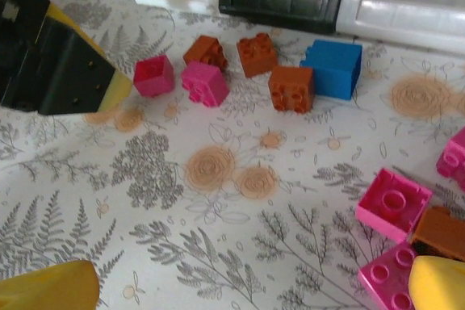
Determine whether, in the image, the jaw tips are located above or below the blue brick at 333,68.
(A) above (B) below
B

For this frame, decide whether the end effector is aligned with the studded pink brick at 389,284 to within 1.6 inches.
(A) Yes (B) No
B

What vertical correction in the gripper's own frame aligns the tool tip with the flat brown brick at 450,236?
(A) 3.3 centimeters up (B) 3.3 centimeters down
B

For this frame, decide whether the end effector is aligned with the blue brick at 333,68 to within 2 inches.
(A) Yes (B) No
B

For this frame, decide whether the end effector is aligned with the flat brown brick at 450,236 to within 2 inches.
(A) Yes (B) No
B

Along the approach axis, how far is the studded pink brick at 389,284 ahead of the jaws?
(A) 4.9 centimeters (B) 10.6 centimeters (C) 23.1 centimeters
A

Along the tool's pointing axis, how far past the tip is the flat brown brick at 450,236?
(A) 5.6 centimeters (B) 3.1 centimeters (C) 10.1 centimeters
A

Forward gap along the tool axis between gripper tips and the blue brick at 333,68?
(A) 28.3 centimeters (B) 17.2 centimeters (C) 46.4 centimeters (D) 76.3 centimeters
B

